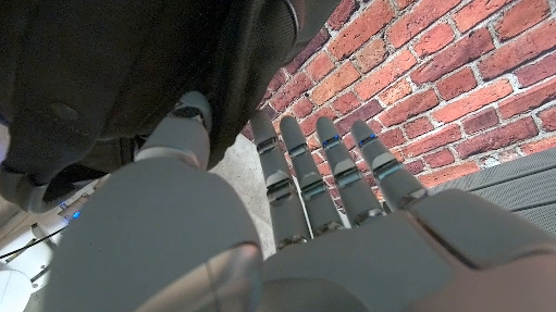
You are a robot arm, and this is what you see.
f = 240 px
The camera sees the spot at pixel (53, 28) at a depth of 13.2 centimetres.
The spot at pixel (535, 166) appears at a camera distance of 115.4 centimetres.
In the real scene, the spot at pixel (111, 97) and the spot at pixel (332, 109) are separated by 74.7 centimetres, point to point.
Out of the spot at pixel (133, 96) and the spot at pixel (74, 23), the one further from the camera is the spot at pixel (133, 96).
The z-distance from the camera to the spot at pixel (28, 149) is 16.4 centimetres.
The z-distance from the camera to the spot at pixel (111, 97) is 15.2 centimetres.
